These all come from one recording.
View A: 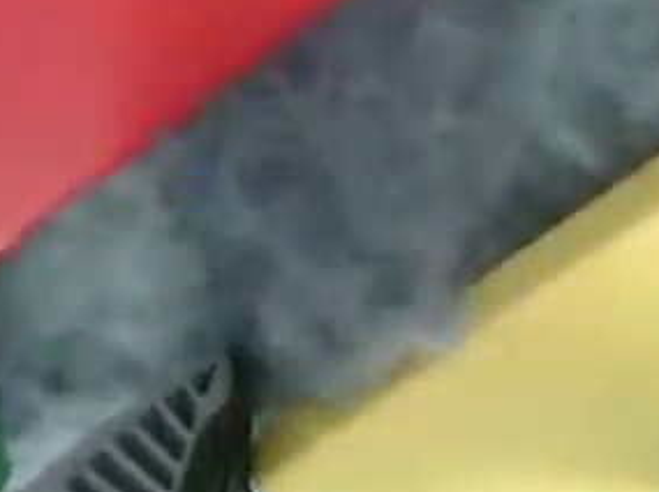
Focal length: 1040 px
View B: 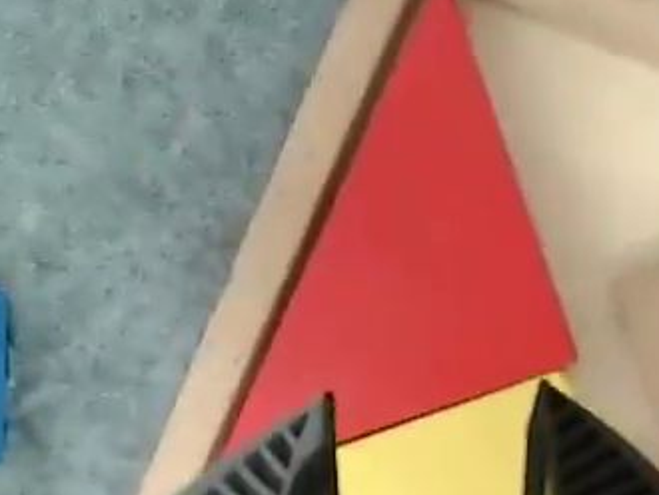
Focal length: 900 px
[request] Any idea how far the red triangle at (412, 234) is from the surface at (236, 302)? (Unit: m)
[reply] 0.034 m.
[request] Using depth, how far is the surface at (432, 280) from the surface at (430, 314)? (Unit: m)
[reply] 0.006 m.
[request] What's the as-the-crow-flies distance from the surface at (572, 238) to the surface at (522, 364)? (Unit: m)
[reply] 0.024 m.
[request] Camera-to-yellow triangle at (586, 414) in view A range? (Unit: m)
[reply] 0.110 m.
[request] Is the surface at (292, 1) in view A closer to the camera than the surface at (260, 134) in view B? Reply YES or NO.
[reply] YES.
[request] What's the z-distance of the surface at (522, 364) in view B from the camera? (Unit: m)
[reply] 0.147 m.
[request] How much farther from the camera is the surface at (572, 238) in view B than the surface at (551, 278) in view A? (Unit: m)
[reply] 0.049 m.
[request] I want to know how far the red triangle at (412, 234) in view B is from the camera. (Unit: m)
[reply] 0.155 m.
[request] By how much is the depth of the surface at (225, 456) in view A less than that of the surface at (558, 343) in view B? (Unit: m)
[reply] 0.036 m.
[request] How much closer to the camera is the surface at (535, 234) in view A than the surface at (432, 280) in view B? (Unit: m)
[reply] 0.046 m.
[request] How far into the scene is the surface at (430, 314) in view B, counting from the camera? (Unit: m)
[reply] 0.153 m.
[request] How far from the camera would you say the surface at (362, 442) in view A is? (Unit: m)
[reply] 0.113 m.
